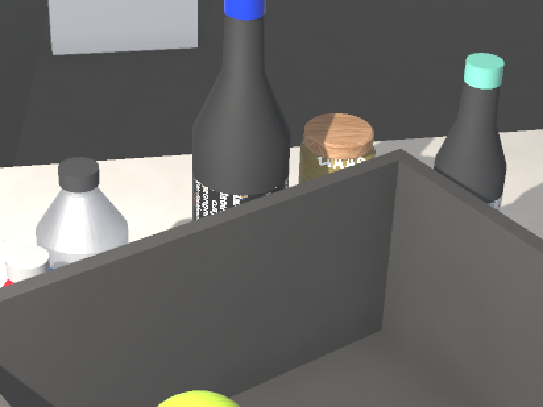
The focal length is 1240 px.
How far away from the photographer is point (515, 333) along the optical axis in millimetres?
904

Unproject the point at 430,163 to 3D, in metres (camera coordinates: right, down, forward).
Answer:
(0.167, -0.042, 1.297)

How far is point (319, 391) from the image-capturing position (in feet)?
3.208

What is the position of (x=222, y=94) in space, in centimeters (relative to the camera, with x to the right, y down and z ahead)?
(-3.7, -8.1, 92.5)

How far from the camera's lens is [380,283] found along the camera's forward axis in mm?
1017

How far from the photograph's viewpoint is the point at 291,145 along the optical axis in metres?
2.608

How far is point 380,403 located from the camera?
968 mm

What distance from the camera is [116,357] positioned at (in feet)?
2.867

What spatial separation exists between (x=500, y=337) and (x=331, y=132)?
0.768ft

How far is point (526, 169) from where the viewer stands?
4.248 feet

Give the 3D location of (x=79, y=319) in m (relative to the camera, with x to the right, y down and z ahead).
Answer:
(-0.129, 0.078, 0.836)

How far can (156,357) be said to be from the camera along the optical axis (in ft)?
2.946

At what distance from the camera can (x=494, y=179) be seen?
3.293ft

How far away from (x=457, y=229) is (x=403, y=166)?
69mm
